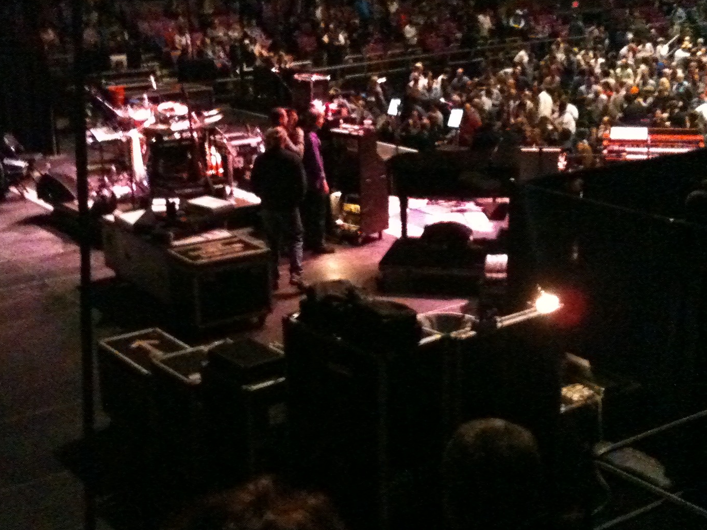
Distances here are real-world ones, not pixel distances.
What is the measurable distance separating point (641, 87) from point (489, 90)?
253 centimetres

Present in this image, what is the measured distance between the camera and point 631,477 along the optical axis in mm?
3411

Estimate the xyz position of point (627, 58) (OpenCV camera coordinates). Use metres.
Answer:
(5.06, -3.81, 18.46)

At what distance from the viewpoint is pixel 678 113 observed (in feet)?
41.6

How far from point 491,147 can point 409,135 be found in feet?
11.7

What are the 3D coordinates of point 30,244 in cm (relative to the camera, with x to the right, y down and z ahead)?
(-319, -20, 990)

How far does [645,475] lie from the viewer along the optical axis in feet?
15.8

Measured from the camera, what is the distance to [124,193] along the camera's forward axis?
10263mm

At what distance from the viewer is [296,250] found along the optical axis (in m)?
8.42

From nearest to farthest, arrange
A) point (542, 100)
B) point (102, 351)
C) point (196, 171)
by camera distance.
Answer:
1. point (102, 351)
2. point (196, 171)
3. point (542, 100)

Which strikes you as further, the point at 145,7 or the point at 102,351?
the point at 145,7

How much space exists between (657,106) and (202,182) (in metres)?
7.37

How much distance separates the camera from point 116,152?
455 inches

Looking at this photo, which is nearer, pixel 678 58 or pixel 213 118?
pixel 213 118

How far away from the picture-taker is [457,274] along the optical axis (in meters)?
8.24

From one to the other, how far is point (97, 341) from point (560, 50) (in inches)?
571

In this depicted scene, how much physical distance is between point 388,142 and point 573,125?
8.22ft

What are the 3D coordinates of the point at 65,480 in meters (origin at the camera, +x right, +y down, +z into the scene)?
(-1.50, 1.13, 5.24)

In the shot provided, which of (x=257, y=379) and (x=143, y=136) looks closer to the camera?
(x=257, y=379)

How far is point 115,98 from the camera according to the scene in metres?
11.3

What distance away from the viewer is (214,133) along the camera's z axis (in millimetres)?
10345

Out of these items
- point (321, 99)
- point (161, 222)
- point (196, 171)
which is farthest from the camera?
point (321, 99)

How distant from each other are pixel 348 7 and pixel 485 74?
14.6ft
